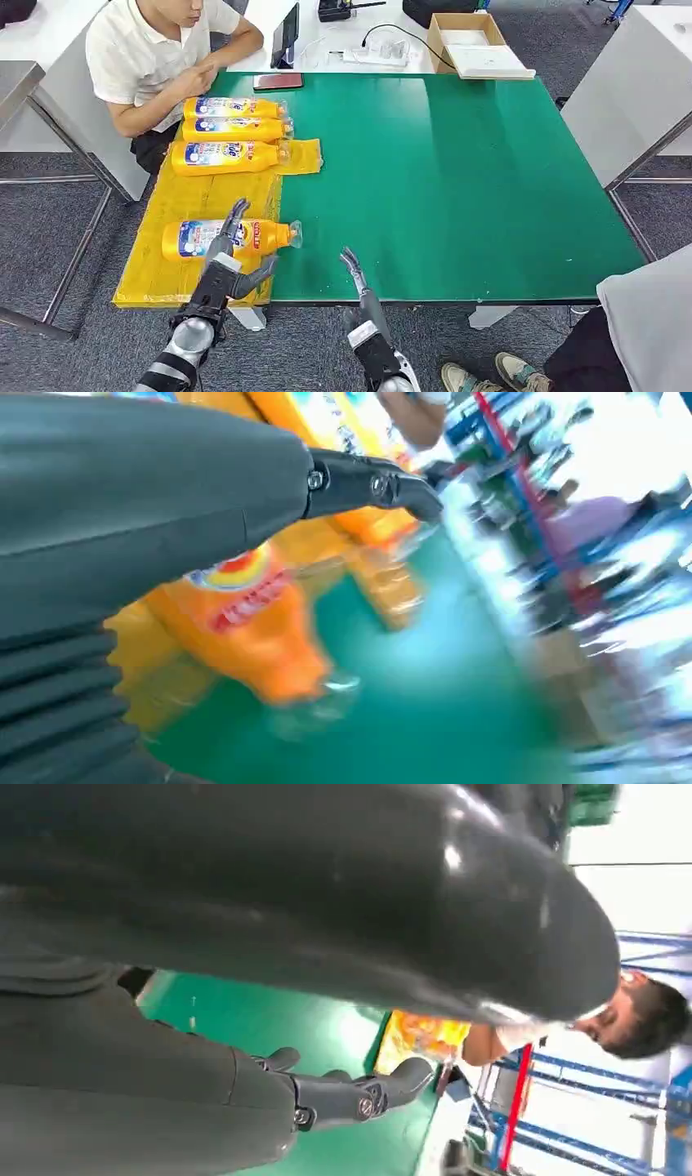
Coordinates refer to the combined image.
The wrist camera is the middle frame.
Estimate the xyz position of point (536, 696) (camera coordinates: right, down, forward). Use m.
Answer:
(0.379, 0.219, 0.715)

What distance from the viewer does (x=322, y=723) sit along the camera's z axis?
28.3 cm

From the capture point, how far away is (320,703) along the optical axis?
0.952 feet

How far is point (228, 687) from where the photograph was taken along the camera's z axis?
0.238m

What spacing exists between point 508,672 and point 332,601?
0.447m

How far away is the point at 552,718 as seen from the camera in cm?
73.9

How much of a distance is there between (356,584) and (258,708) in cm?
18.4

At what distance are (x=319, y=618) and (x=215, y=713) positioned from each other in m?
0.132

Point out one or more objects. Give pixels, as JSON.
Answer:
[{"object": "bottle", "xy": [253, 628]}]

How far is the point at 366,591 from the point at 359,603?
22 mm

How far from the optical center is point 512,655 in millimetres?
694

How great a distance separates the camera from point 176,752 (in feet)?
0.652

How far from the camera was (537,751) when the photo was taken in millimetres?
607

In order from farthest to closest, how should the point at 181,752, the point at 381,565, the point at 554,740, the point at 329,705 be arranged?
1. the point at 554,740
2. the point at 381,565
3. the point at 329,705
4. the point at 181,752

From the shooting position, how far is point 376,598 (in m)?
0.406

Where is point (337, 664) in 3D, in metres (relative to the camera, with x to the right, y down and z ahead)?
(-0.014, 0.068, 0.323)

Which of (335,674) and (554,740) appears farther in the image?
(554,740)

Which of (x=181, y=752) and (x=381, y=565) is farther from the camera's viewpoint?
(x=381, y=565)
